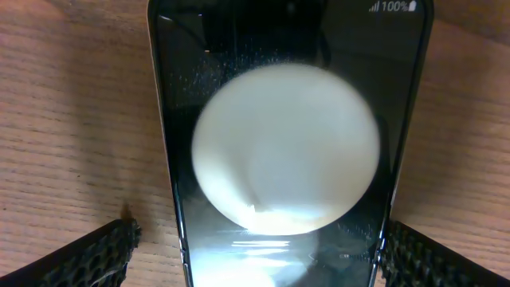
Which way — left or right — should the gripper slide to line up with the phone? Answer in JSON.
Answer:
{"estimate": "right"}
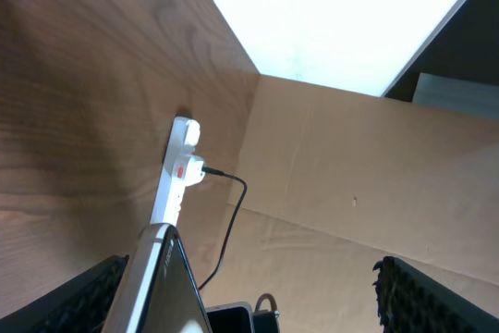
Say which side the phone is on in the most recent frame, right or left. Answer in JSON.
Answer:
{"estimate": "left"}
